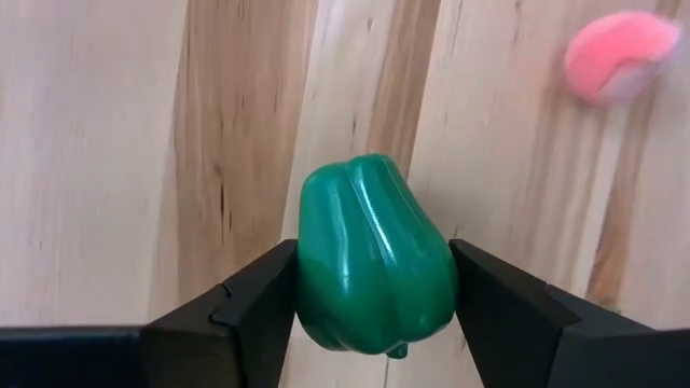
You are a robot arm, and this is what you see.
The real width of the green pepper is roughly 4.1 centimeters.
